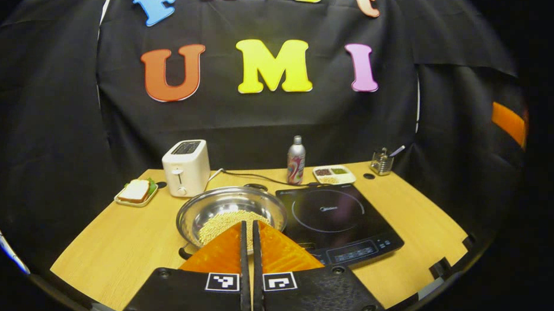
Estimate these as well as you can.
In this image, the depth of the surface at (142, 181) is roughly 0.545 meters.
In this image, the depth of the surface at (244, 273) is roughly 0.077 meters.
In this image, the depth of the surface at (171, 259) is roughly 0.316 meters.
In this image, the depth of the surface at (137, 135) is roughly 0.718 meters.
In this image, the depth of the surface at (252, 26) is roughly 0.687 meters.
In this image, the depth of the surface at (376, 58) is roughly 0.784 meters.
